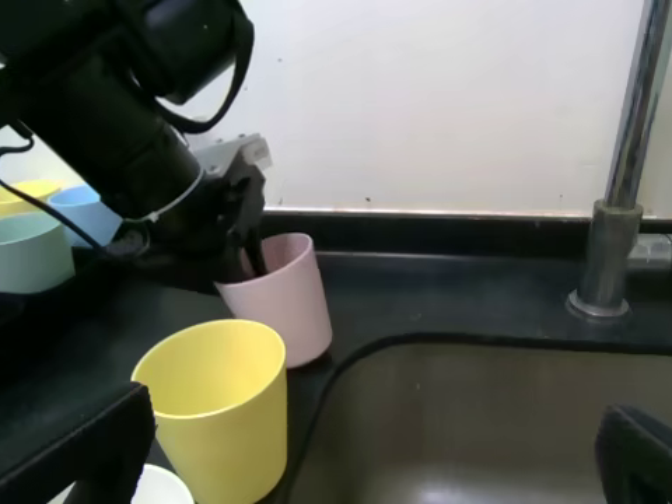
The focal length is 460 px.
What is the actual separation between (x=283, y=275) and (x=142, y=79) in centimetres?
13.8

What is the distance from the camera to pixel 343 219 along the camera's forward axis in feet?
1.631

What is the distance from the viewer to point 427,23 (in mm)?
417

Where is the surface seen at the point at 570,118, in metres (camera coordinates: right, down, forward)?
(0.226, -0.129, 0.424)

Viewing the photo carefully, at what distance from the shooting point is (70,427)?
0.261 ft

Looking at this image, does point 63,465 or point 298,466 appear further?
point 298,466

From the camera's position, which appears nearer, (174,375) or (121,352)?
(174,375)

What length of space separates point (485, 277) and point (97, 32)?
0.355 metres

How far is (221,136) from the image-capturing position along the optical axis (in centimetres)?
51.0

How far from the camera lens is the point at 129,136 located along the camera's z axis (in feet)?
0.809

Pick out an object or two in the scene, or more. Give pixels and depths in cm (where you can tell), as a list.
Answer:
- faucet [625, 182]: 33.5 cm
- white cup [161, 492]
- yellow cup [214, 399]
- pink cup [287, 303]: 31.3 cm

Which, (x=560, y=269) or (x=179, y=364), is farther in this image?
(x=560, y=269)

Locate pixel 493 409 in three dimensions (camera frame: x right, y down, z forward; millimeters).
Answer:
(127, 127, 358)

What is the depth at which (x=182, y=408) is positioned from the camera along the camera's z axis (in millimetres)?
264

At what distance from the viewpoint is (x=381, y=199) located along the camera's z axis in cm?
49.8

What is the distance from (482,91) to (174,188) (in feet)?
1.004

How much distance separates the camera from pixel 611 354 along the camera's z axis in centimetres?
33.2

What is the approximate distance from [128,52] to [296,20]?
246 millimetres
